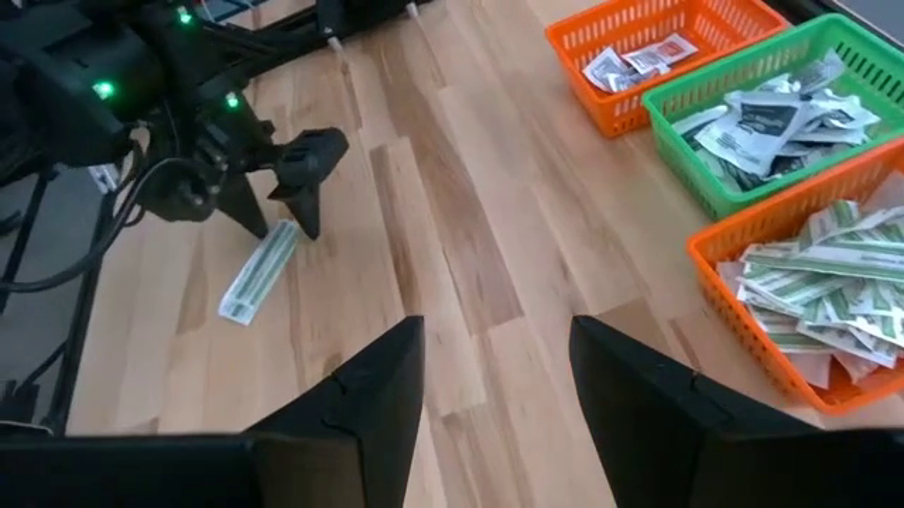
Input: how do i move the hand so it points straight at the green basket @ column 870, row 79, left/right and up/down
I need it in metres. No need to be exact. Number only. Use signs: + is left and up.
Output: -0.27, 0.06
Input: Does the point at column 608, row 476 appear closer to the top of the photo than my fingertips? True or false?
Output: false
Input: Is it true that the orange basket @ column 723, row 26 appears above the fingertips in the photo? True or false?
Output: true
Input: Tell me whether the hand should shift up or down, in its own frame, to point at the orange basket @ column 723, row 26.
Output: up
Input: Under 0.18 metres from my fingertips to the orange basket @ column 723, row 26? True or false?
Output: false
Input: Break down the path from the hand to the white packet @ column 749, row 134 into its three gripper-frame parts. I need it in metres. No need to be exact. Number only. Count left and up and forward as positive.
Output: -0.18, 0.02, 0.22
